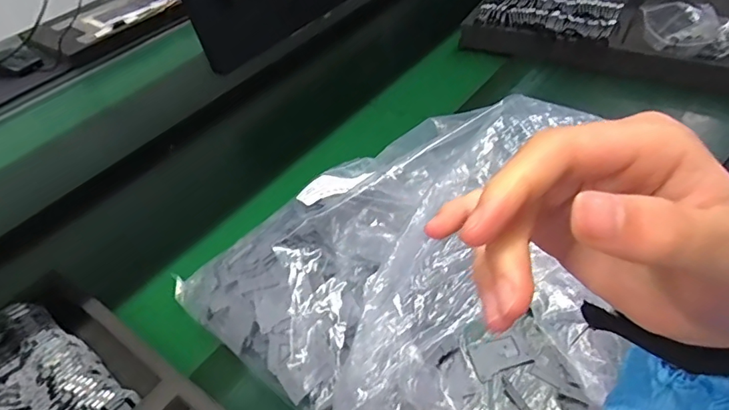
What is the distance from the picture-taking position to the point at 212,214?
90.5 centimetres

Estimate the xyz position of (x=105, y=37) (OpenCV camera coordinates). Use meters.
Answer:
(-0.480, -0.312, 0.954)

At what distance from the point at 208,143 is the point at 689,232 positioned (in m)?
0.83

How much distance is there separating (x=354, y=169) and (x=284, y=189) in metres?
0.31

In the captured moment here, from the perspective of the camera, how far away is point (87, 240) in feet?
2.91

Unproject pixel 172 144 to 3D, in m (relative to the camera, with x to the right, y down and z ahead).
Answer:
(-0.325, -0.103, 0.867)

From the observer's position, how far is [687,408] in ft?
0.79

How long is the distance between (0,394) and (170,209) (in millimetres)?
510

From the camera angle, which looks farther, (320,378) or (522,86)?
(522,86)

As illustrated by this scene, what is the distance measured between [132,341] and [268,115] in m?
0.47

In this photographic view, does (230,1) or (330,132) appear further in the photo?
(330,132)

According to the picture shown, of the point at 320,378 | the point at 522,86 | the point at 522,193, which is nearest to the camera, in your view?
the point at 522,193

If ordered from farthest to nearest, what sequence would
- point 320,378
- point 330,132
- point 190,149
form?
point 190,149, point 330,132, point 320,378

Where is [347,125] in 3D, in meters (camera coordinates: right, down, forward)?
(-0.025, -0.122, 0.763)

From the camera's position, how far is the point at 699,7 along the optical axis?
581 mm

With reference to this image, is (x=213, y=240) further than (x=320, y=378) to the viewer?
Yes

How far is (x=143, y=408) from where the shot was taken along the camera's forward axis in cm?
38.6

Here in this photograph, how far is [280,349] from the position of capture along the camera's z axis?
15.66 inches

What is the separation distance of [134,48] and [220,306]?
68.6 cm

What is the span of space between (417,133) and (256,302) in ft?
0.66

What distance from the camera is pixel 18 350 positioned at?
1.445 feet

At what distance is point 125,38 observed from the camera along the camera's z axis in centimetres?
97.5

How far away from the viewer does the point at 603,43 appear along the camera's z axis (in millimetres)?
626
